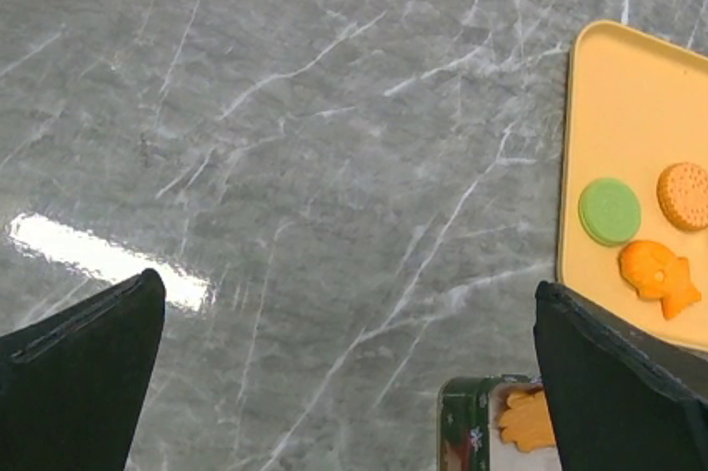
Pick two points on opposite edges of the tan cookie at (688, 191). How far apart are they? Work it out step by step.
Actual size ~ 4.8 cm
Edge pixels: (688, 163), (688, 230)
Apparent size = 230 - 163 = 67 px
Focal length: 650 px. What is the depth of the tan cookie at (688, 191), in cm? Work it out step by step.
Distance from the camera = focal length * actual size / apparent size = 650 * 4.8 / 67 = 46.6 cm
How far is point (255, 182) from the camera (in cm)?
36.3
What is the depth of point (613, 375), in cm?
10.1
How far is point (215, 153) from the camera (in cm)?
35.9
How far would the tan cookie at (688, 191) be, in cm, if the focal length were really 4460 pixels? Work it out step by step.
Distance from the camera = focal length * actual size / apparent size = 4460 * 4.8 / 67 = 319.5 cm
